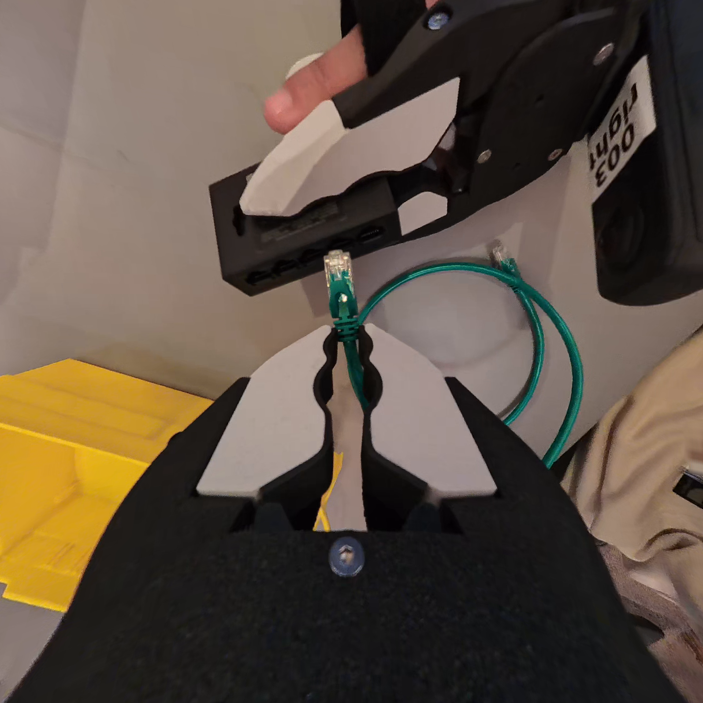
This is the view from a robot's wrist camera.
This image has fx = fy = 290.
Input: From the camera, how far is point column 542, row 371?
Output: Approximately 26.5 cm.
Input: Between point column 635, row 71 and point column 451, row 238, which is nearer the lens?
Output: Point column 635, row 71.
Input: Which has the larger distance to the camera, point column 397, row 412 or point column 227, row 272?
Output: Point column 227, row 272.
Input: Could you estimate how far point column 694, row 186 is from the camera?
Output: Approximately 8.3 cm.
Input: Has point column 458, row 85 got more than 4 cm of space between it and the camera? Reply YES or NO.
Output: YES.
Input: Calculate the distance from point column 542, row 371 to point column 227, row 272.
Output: Approximately 26.8 cm.
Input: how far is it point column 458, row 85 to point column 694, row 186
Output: Approximately 7.6 cm.
